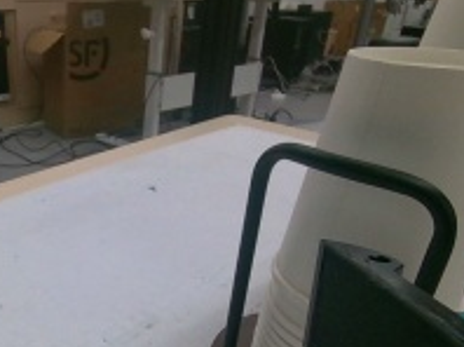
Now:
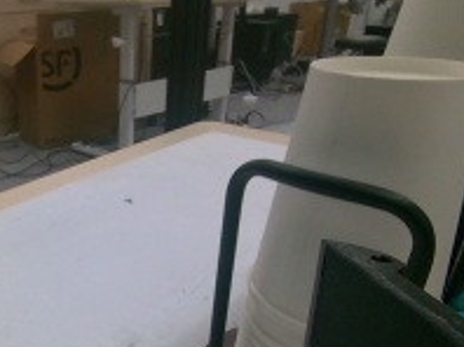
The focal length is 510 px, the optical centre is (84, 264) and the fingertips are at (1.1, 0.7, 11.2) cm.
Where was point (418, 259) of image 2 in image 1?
[439, 245]
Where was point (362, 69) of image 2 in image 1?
[398, 59]
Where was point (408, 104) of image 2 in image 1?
[444, 94]
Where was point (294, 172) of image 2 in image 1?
[322, 156]
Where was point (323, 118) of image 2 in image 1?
[357, 107]
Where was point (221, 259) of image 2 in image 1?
[241, 249]
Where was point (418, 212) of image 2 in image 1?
[442, 199]
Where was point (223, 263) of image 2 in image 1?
[243, 254]
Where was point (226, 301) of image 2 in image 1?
[244, 289]
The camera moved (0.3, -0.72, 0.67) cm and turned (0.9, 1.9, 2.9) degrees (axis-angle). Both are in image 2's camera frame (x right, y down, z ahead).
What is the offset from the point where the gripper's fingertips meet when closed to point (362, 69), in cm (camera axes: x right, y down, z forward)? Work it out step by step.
Same point in image 1: (398, 59)
Lens distortion: small
With the camera's turn undone = (398, 59) rotated by (-0.9, -1.9, -2.9) degrees = (363, 57)
Shift in y = 57 - 69 = -12 px
Pixels from centre = 57 - 264 = -207 px
Depth = (focal length × move down - pixels from centre × move ahead) / shift = (510 × (-0.72) - (-207) × 0.67) / (-12) = (-367.2 - (-138.69)) / (-12) = -228.51 / (-12) = 19.0 cm
Right of the camera ≈ 10.5 cm
Down from the camera ≈ -7.4 cm
From the fingertips = (right, down, depth) - fingertips = (10.5, -7.4, 19.0) - (1.1, 0.7, 11.2) = (9.4, -8.1, 7.8) cm
Between the fingers? no
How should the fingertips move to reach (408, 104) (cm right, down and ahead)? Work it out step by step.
Same point in image 1: (444, 94)
Lens distortion: small, but the point shifts too little to triangulate reliably
Depth by eye ≈ 15.4 cm
Right of the camera = (x - centre x) × depth / focal length = (408 - 84) × 15.4 / 510 = 9.8 cm
Down from the camera = (y - centre y) × depth / focal length = (104 - 264) × 15.4 / 510 = -4.8 cm
From the fingertips = (right, down, depth) - fingertips = (9.8, -4.8, 15.4) - (1.1, 0.7, 11.2) = (8.7, -5.5, 4.2) cm
Between the fingers? no
